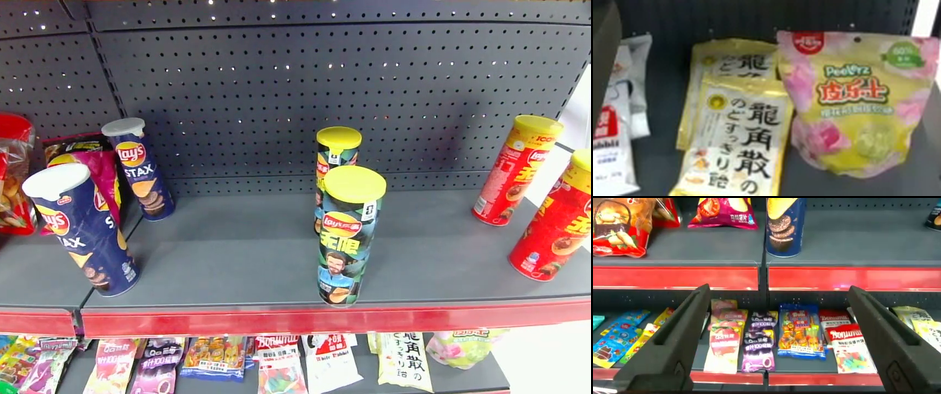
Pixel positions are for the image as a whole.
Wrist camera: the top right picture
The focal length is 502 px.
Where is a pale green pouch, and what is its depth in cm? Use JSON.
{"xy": [871, 105], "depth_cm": 57.5}
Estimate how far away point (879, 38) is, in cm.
52.4
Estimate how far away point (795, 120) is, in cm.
63.3
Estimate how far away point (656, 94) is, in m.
0.73
